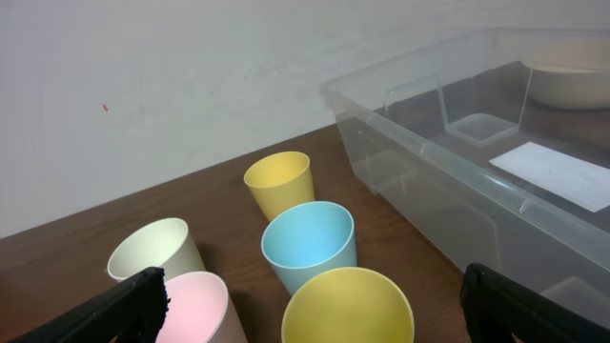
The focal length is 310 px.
Operator: If the picture loses rows of pixels from its top, does the yellow cup at pixel [348, 308] outlast the light blue cup at pixel [308, 244]?
A: no
B: yes
Robot: B
Operator: If rows were numbered upward starting from the bottom edge, which of the light blue cup at pixel [308, 244] or the yellow cup at pixel [348, 308] would be in a higher-numbered row?
A: the yellow cup
B: the light blue cup
Robot: B
Operator: Which side of centre, left or right, is the only one the part of the container at pixel [439, 109] is absent from?
A: right
B: left
Robot: B
